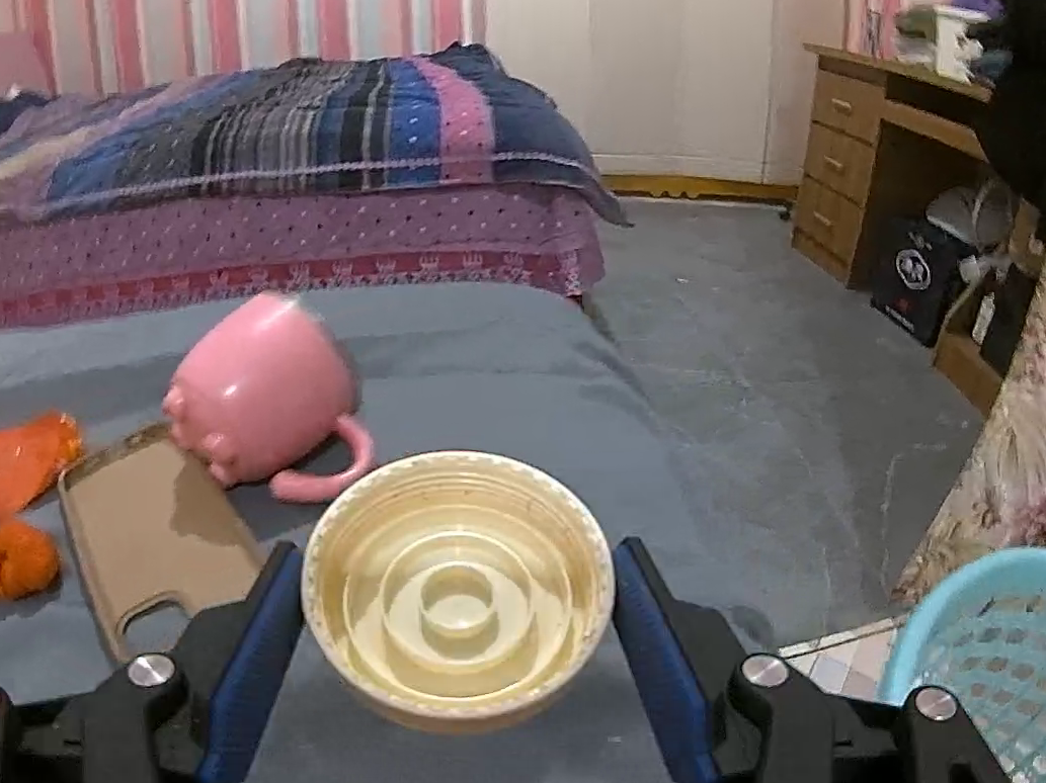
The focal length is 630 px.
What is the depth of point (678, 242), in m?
1.965
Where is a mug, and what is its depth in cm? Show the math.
Location: (263, 385)
Edges: (206, 463), (344, 357)
Size in pixels = sqrt((344 - 206)**2 + (463 - 357)**2) = 174 px
Actual size ~ 8.0 cm
Depth = focal length * actual size / size in pixels = 630 * 8.0 / 174 = 29.0 cm
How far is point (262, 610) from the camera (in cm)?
9.4
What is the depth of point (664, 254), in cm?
187.7
